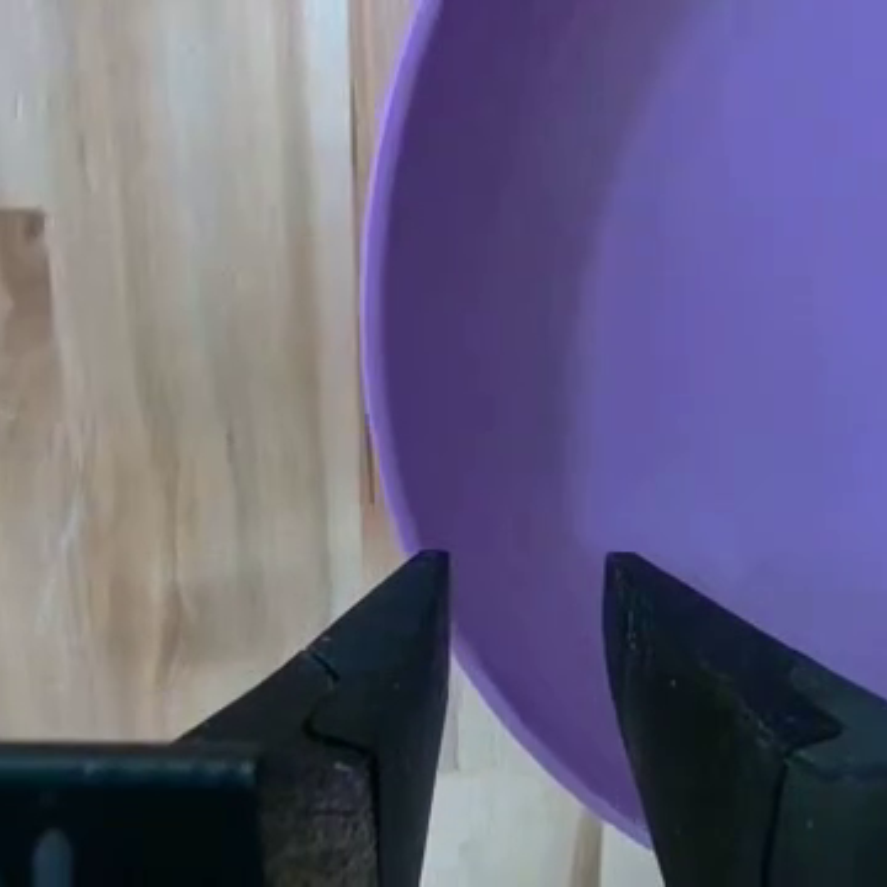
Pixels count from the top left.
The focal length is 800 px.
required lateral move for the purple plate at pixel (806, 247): right
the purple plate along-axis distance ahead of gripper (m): 0.044
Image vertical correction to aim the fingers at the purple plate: up
